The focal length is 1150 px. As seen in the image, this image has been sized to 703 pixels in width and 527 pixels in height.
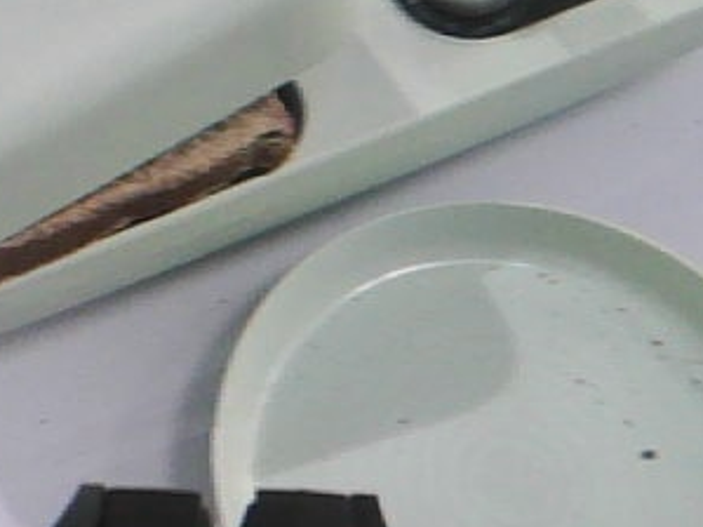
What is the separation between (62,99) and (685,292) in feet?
0.708

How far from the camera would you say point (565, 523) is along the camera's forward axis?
1.164 ft

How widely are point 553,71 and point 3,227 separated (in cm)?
18.6

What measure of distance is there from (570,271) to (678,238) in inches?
1.84

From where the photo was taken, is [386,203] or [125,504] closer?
[125,504]

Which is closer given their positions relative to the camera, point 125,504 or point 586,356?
point 125,504

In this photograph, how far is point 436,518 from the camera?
13.80 inches

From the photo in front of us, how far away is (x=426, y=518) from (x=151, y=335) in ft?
0.352

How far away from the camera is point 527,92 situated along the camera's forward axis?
0.387 meters

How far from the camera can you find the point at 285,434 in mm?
359

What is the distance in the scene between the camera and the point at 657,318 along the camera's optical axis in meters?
0.395

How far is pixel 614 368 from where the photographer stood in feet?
1.265

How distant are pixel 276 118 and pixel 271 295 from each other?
0.062 metres

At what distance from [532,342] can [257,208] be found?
104mm

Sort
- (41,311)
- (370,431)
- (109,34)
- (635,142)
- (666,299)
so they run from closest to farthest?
(109,34) → (41,311) → (370,431) → (666,299) → (635,142)

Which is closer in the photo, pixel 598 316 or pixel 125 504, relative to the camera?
pixel 125 504

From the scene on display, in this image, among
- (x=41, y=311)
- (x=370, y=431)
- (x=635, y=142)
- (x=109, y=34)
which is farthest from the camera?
(x=635, y=142)

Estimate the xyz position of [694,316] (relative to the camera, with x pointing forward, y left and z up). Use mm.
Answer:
(391, -111, -18)

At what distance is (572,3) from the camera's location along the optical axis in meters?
0.392

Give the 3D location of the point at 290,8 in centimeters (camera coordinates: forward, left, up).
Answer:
(29.6, 1.6, 6.5)

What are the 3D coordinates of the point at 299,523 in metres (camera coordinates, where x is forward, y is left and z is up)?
(0.107, 0.005, -0.024)

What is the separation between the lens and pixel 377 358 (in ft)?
1.236

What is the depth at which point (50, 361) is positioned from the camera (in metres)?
0.369
